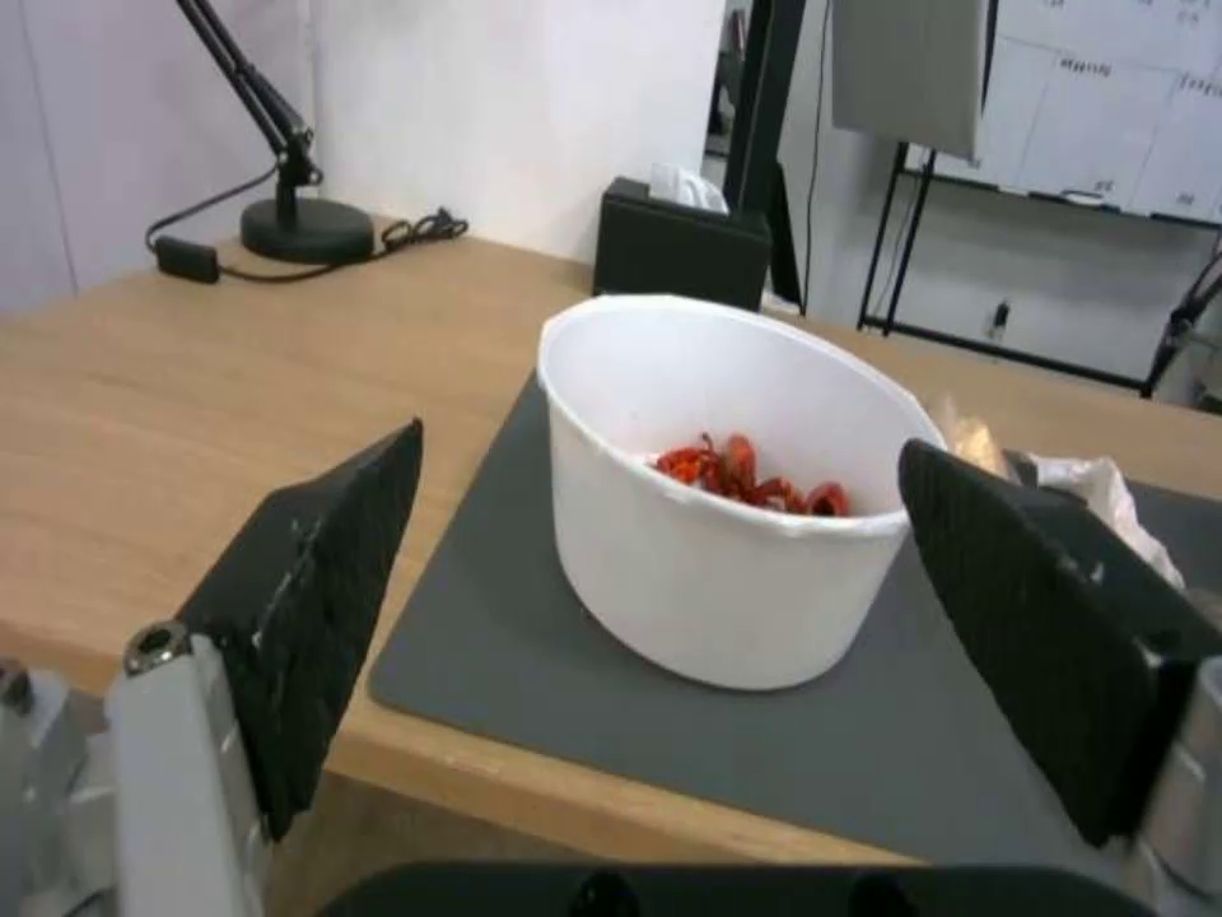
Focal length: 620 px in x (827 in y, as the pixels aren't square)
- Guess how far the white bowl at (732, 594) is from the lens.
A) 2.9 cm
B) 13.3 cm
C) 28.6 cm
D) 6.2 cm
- C)
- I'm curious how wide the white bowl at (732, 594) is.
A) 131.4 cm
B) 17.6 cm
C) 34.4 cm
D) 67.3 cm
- B)
